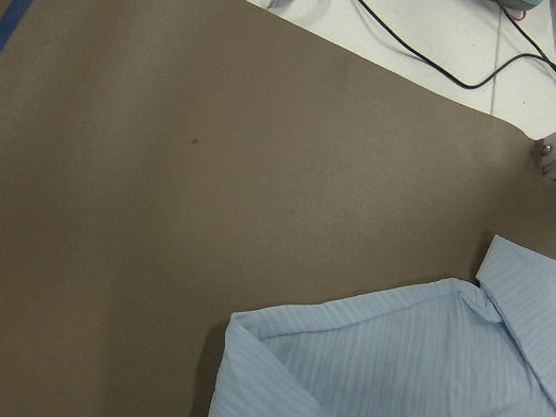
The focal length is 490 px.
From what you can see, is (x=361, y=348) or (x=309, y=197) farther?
(x=309, y=197)

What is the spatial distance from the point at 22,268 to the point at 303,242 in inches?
5.95

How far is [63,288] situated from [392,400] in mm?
188

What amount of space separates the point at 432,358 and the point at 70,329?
0.671 feet

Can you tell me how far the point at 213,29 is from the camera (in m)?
0.322

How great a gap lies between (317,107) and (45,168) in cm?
17.2

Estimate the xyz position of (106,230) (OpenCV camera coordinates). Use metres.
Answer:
(-0.090, 0.012, 0.256)

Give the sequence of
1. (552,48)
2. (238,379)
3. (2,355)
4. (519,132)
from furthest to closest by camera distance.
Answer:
(552,48)
(519,132)
(238,379)
(2,355)

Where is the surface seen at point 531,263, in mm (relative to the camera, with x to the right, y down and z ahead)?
(176, 38, 347)

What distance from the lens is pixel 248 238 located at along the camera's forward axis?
0.283 m

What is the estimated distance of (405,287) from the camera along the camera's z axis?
307mm

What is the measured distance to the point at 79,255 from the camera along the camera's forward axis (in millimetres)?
247

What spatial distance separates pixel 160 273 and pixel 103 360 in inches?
1.99

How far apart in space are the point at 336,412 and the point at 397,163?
0.542 ft

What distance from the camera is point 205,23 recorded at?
32.1cm

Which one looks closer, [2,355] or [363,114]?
[2,355]

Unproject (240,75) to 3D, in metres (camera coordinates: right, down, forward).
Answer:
(-0.024, -0.085, 0.317)

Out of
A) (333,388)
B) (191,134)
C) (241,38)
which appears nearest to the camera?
(333,388)

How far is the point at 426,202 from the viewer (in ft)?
1.103

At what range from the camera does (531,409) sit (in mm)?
310

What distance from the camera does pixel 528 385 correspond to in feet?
1.032

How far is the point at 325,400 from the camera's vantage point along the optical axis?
0.874ft

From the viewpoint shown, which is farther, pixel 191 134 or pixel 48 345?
pixel 191 134
